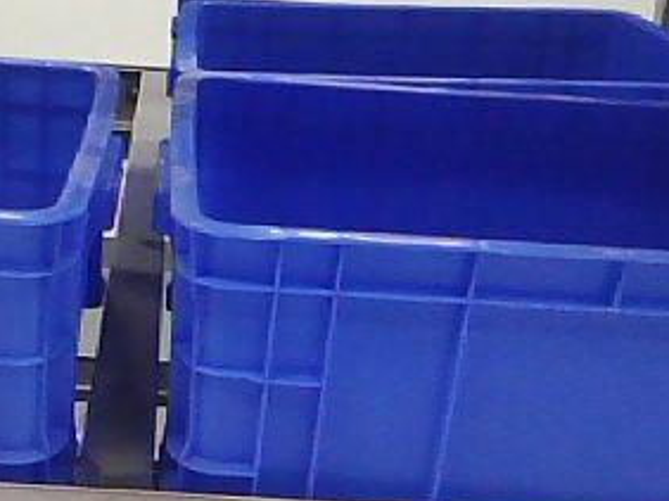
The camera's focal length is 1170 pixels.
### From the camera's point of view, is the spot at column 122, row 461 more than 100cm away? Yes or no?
No.

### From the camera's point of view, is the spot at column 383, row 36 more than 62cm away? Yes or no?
Yes.

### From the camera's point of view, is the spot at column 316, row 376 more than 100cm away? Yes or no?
No.

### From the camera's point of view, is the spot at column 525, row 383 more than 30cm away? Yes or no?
Yes.

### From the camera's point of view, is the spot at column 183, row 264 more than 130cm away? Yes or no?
No.

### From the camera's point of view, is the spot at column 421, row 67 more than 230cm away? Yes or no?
No.

